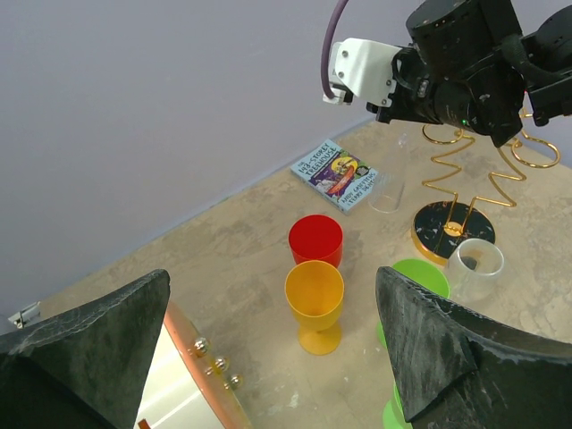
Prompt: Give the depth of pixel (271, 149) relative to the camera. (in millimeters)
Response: around 846 mm

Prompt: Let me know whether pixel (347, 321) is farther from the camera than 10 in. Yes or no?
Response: yes

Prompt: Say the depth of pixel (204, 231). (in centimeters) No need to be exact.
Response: around 78 cm

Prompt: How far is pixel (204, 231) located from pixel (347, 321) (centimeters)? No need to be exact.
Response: around 37 cm

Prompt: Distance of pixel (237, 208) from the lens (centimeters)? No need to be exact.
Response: around 81 cm

